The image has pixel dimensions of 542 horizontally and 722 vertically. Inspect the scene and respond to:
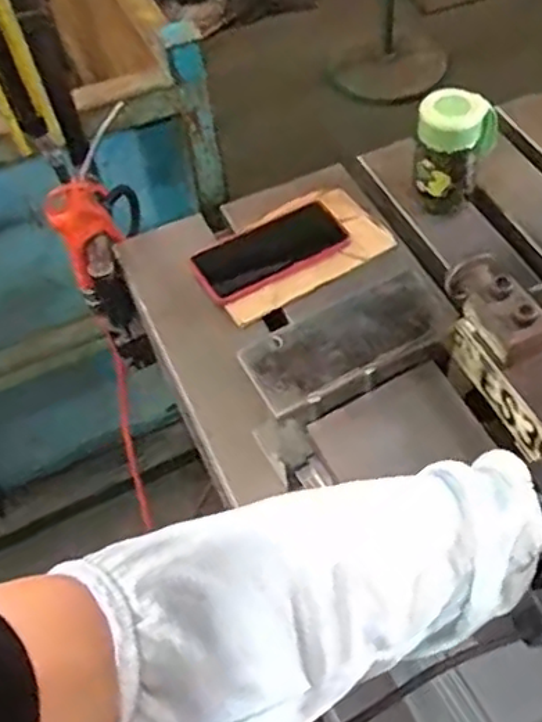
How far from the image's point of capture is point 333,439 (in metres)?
0.618

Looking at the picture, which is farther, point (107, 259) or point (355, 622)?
point (107, 259)

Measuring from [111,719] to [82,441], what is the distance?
1416 millimetres

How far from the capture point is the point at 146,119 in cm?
107.2

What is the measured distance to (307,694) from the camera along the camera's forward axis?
32.8cm

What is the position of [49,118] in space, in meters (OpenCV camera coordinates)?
(-0.236, -0.262, 0.855)

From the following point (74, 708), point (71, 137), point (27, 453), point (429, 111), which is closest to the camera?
point (74, 708)

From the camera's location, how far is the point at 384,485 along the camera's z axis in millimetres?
378

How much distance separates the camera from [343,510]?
361mm

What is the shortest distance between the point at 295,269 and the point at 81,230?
0.238 m

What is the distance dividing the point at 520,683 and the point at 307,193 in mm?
573

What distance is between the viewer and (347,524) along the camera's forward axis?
354 millimetres

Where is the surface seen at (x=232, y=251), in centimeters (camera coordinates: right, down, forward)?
(-4.0, -12.1, 85.3)

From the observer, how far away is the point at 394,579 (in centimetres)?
34.3

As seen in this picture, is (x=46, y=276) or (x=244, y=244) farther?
(x=46, y=276)

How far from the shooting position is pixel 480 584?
0.358 metres

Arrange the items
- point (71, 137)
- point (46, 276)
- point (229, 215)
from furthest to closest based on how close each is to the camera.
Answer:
point (46, 276) > point (71, 137) > point (229, 215)

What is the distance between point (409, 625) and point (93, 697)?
14.4 cm

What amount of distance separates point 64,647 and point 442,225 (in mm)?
729

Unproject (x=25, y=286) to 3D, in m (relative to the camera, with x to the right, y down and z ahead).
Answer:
(-0.403, -0.126, 1.332)

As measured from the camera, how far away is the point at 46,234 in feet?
4.038
